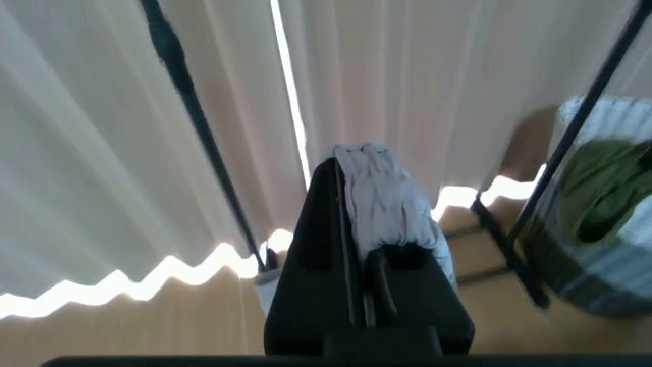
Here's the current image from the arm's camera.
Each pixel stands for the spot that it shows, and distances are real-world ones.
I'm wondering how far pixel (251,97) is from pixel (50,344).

approximately 1.000 m

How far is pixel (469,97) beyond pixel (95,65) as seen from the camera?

approximately 0.251 m

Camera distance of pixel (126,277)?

approximately 1.033 m

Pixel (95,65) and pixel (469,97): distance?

approximately 0.805 m

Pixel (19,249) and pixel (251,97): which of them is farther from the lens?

pixel (19,249)

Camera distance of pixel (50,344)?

approximately 1.001 m

